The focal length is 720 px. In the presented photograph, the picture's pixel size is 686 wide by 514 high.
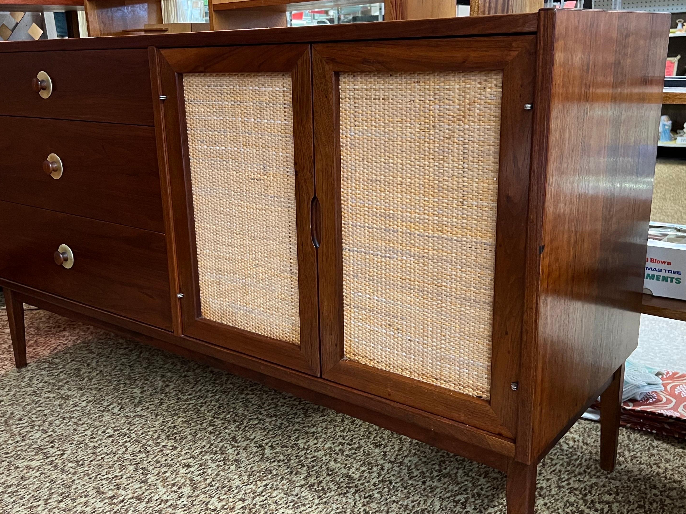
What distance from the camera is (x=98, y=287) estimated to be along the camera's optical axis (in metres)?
1.52

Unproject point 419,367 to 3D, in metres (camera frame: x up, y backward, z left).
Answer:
(-0.16, -1.08, -0.11)

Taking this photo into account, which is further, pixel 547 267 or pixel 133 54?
pixel 133 54

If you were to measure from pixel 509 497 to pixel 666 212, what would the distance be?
2468 millimetres

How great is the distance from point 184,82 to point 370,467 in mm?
790

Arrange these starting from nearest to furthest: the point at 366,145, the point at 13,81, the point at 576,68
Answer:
the point at 576,68
the point at 366,145
the point at 13,81

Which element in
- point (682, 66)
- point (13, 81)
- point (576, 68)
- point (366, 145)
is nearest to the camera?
point (576, 68)

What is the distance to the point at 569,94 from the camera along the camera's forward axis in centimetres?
88

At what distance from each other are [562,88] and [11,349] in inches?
66.1

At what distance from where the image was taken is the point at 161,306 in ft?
4.61

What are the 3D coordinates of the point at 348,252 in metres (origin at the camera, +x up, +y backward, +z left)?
(0.01, -1.11, -0.01)

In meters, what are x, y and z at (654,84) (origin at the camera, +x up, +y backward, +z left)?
(0.27, -1.14, -0.48)

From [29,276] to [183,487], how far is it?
687mm

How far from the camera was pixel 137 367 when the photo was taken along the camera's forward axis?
6.03 ft

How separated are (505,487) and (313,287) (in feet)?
1.58

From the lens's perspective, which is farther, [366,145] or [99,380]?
[99,380]

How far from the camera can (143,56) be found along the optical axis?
125cm

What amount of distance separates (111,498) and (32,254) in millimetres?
638

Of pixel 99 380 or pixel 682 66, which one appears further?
pixel 682 66

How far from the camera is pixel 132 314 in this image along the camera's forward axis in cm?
147

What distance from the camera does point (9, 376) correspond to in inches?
70.8

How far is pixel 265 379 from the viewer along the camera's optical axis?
130 cm

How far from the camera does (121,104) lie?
1.31m
